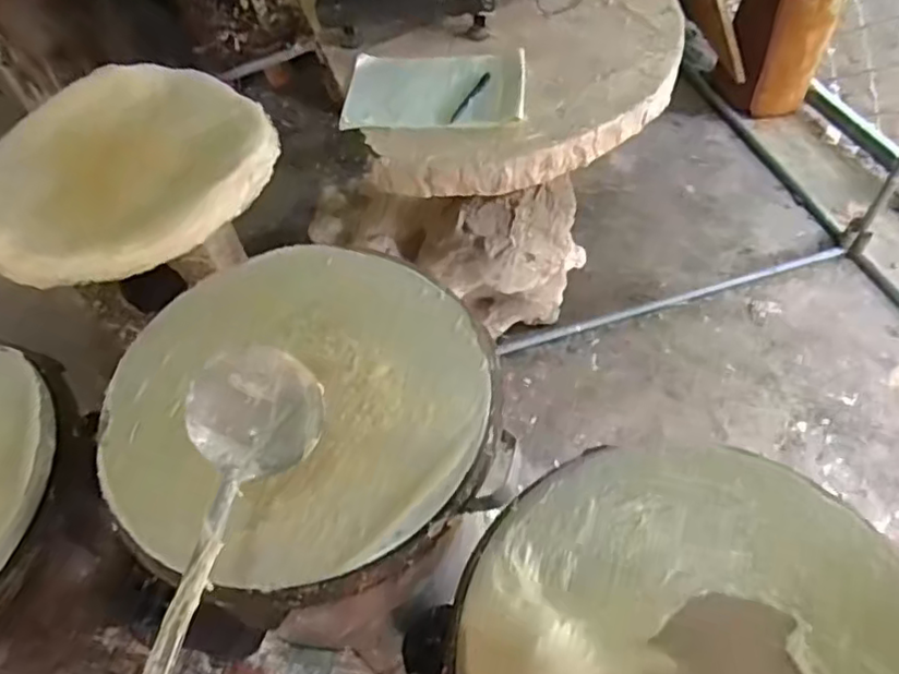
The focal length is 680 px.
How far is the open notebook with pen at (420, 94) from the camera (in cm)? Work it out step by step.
Edge pixels: (346, 92), (524, 87)
Physical size across the line of sight: about 30.2 cm
Size in the image = sqrt((524 - 346)^2 + (92 - 87)^2) = 178 px
Distance = focal length * physical size / size in the image = 680 * 30.2 / 178 = 115.4 cm
